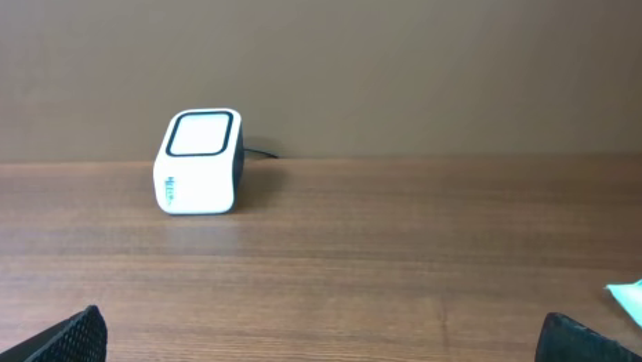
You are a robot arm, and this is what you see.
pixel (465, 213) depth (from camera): 48.9 centimetres
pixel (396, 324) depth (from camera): 35.0 centimetres
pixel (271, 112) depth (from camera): 61.7 centimetres
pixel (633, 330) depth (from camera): 33.4 centimetres
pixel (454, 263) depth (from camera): 41.4 centimetres
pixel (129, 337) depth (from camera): 34.9 centimetres
